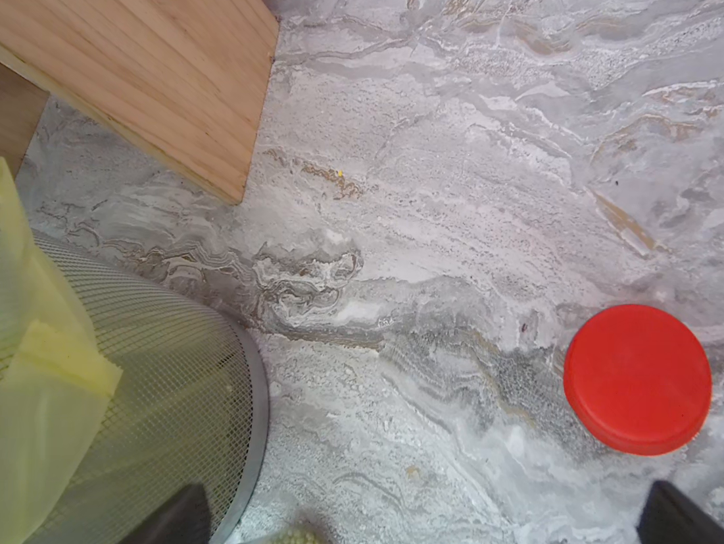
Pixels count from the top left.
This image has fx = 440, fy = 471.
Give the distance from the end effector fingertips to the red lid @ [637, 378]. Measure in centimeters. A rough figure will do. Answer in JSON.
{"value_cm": 16}
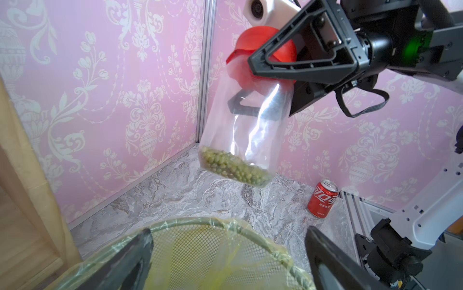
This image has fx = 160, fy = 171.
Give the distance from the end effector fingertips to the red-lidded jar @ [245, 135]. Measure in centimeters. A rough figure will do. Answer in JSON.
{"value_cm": 7}
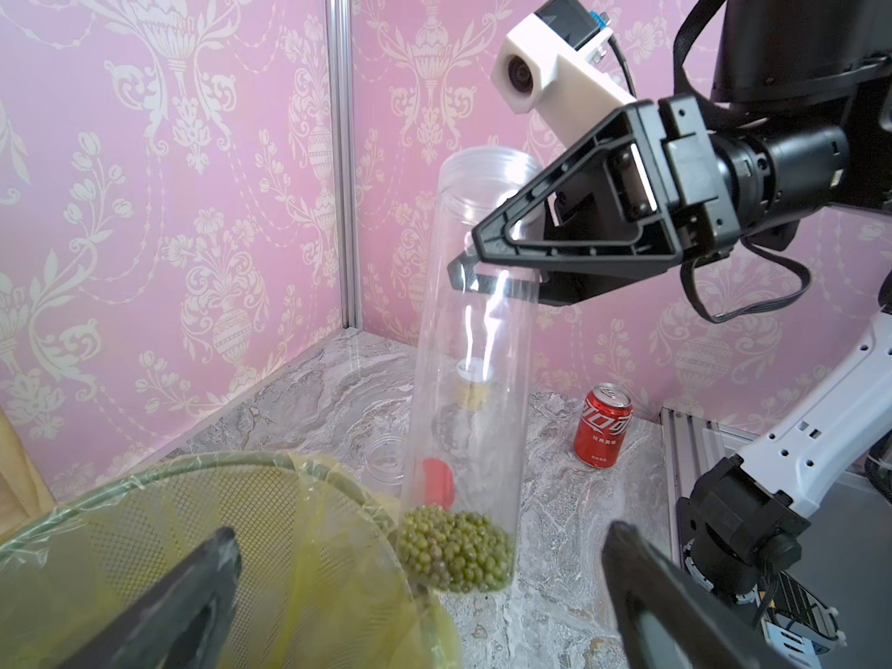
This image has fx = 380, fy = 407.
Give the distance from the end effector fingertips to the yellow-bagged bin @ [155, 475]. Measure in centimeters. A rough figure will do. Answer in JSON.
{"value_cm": 21}
